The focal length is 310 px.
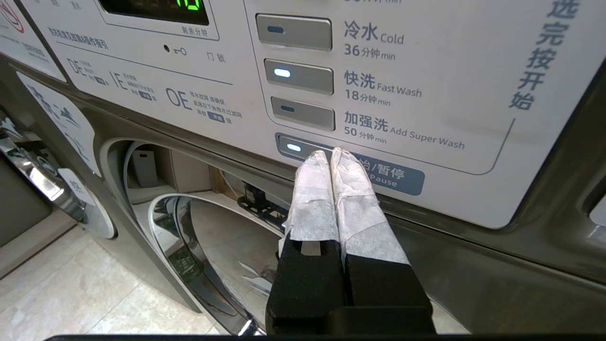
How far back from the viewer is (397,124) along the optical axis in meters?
0.104

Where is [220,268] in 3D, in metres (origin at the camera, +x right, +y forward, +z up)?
(-0.147, 0.525, -0.173)

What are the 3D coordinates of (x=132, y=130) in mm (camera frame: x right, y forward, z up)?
(-130, 230, 28)

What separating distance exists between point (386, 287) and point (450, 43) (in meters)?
0.064

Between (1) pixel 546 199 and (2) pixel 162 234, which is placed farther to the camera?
(2) pixel 162 234

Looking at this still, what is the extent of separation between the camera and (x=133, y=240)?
28.52 inches

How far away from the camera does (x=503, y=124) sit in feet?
0.286

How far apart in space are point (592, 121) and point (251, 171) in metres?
0.141

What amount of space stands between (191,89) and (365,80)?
91 mm

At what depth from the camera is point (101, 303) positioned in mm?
1075

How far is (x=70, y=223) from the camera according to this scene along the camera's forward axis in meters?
1.354

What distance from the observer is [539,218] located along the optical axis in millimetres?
101

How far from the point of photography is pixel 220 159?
18.6 cm

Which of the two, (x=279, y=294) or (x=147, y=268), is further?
(x=147, y=268)

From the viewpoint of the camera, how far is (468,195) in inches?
4.28

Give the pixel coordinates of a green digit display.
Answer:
(156, 9)

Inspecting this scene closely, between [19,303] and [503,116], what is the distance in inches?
63.03

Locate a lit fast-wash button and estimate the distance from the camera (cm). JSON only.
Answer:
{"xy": [298, 75], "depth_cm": 11.1}
